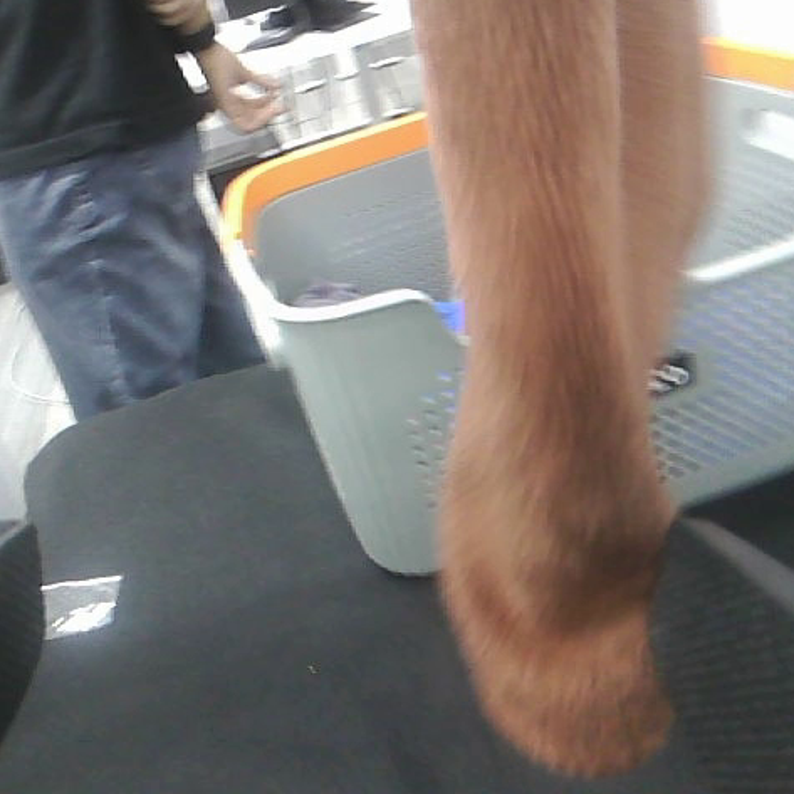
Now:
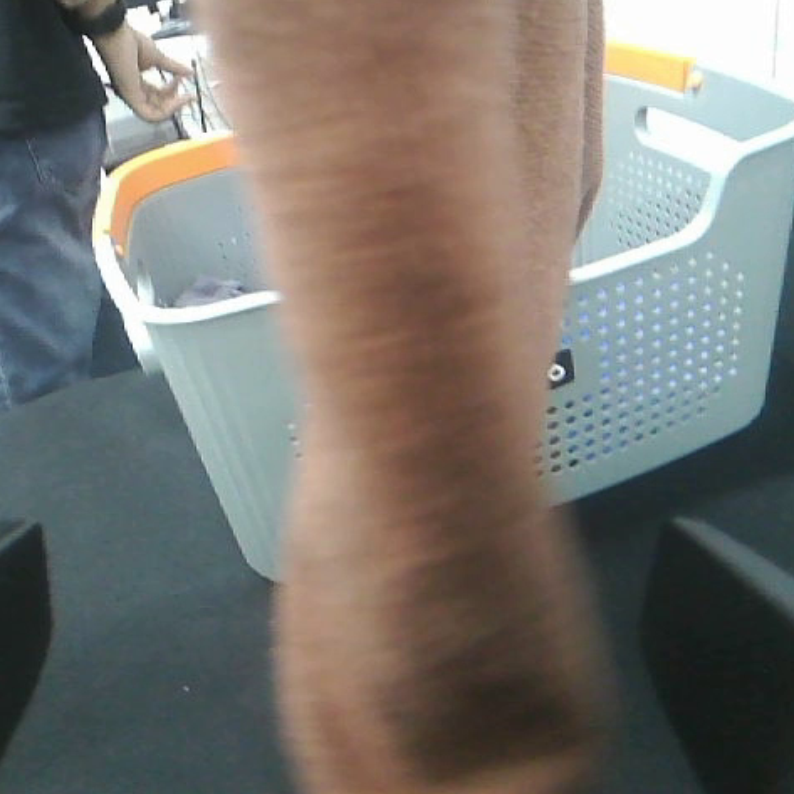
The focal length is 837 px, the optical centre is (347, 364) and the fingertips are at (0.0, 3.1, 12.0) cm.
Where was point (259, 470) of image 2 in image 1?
[381, 462]
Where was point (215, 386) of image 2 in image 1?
[342, 381]
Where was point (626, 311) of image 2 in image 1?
[747, 314]
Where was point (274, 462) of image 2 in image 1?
[395, 455]
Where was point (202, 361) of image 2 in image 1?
[330, 357]
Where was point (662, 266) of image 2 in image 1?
[783, 268]
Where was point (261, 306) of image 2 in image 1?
[388, 305]
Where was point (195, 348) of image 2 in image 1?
[324, 344]
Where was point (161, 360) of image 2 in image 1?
[291, 355]
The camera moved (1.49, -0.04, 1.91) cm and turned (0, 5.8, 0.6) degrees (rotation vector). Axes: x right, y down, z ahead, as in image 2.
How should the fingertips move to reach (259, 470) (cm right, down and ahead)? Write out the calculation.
In image 1: (381, 462)
Lens distortion: small
Without the rotation = (381, 462) rotated by (0, -5.8, -0.6) degrees = (297, 462)
Shift in x = 297 - 259 = 38 px
Pixels from centre = 297 - 347 = -50 px
Depth = (focal length * move right - pixels from centre * move ahead) / shift = (837 * 1.49 - (-50) * 1.91) / 38 = (1247.13 - (-95.5)) / 38 = 1342.63 / 38 = 35.3 cm
Right of the camera = (x - centre x) * depth / focal length = (259 - 347) * 35.3 / 837 = -3.7 cm
Down from the camera = (y - centre y) * depth / focal length = (470 - 364) * 35.3 / 837 = 4.5 cm
From the fingertips = (right, down, depth) - fingertips = (-3.7, 4.5, 35.3) - (0.0, 3.1, 12.0) = (-3.7, 1.4, 23.3) cm
Would the fingertips close on that exact spot? no
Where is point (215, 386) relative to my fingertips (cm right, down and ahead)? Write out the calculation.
In image 1: (342, 381)
Lens distortion: small
Without the rotation = (342, 381) rotated by (0, -5.8, -0.6) degrees = (257, 382)
Shift in x = 257 - 215 = 42 px
Pixels from centre = 257 - 347 = -90 px
Depth = (focal length * move right - pixels from centre * move ahead) / shift = (837 * 1.49 - (-90) * 1.91) / 42 = (1247.13 - (-171.9)) / 42 = 1419.03 / 42 = 33.8 cm
Right of the camera = (x - centre x) * depth / focal length = (215 - 347) * 33.8 / 837 = -5.3 cm
Down from the camera = (y - centre y) * depth / focal length = (386 - 364) * 33.8 / 837 = 0.9 cm
From the fingertips = (right, down, depth) - fingertips = (-5.3, 0.9, 33.8) - (0.0, 3.1, 12.0) = (-5.3, -2.2, 21.8) cm
Would the fingertips close on that exact spot? no
